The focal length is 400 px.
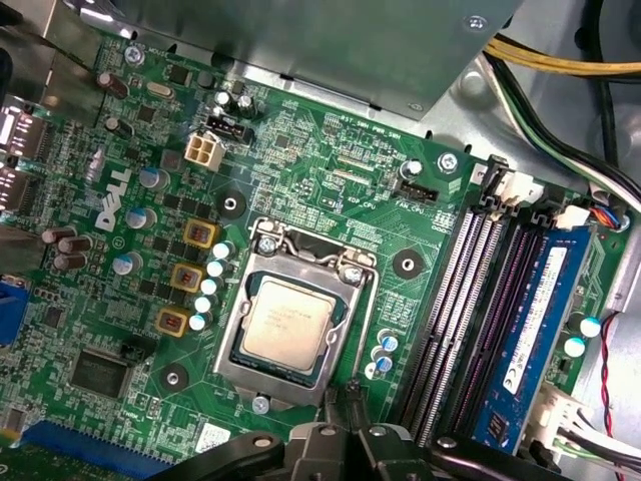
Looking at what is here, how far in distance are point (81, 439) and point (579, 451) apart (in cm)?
18.6

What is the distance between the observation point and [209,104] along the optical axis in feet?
0.520

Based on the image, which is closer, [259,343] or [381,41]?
[381,41]

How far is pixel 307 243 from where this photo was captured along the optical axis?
157 mm

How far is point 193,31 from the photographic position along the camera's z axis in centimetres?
15.2

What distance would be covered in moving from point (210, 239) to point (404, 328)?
0.084 metres

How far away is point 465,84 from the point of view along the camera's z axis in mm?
166

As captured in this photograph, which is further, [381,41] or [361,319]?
[361,319]

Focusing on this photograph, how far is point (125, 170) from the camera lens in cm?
16.0

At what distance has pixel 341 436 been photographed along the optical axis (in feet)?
0.344

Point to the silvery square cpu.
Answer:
[287, 319]

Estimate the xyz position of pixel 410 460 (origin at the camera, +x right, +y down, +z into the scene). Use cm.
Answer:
(2.0, 4.9, 9.0)

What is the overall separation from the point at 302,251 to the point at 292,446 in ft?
0.240

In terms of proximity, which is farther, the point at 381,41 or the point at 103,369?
the point at 103,369

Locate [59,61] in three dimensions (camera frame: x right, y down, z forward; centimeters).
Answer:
(-8.8, -6.2, 13.2)

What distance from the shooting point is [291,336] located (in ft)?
0.509

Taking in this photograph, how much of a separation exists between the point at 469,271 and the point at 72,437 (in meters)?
0.173

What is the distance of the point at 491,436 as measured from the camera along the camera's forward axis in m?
0.140
